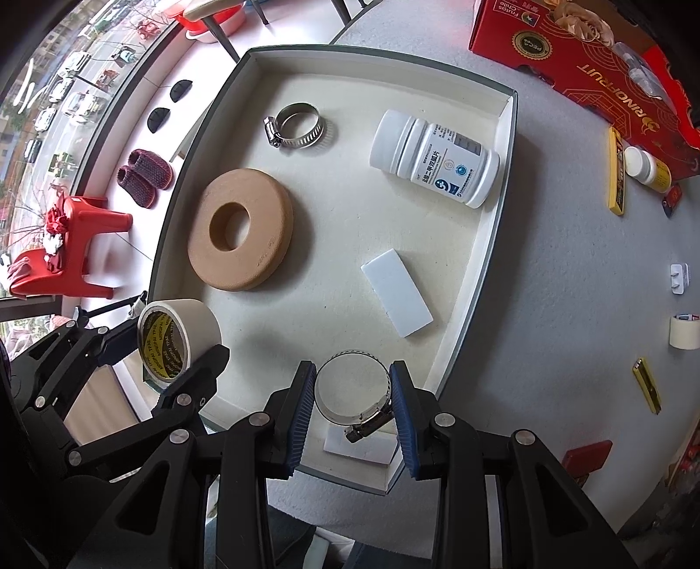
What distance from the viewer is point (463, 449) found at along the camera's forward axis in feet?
0.205

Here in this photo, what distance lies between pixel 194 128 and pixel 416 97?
0.706 meters

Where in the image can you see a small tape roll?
(684, 332)

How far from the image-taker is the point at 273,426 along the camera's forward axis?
7.6 cm

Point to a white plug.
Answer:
[680, 278]

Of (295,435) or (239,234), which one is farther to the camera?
(239,234)

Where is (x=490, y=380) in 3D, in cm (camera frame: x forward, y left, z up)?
(16.1, -9.3, -5.5)

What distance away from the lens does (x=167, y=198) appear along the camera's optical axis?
2.424ft

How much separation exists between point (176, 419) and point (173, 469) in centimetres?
4.2

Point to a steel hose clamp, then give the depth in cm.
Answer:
[350, 389], 15.2 cm

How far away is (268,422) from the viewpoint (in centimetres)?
7.5

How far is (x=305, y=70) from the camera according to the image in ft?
0.496

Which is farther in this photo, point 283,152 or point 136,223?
point 136,223

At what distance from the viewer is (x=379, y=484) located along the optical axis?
14.8cm

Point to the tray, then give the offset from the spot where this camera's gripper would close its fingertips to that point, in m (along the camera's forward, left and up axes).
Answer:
(341, 262), offset (0.033, 0.009, 0.058)

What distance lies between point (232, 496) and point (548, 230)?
21.6cm

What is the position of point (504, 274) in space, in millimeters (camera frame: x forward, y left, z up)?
(155, -98, 16)

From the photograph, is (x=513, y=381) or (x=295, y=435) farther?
(x=513, y=381)

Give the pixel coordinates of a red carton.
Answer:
(581, 56)

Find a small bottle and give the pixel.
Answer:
(645, 168)

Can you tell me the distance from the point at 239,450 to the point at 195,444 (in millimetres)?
17

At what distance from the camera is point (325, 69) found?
0.147 m

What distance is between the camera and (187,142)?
0.560m
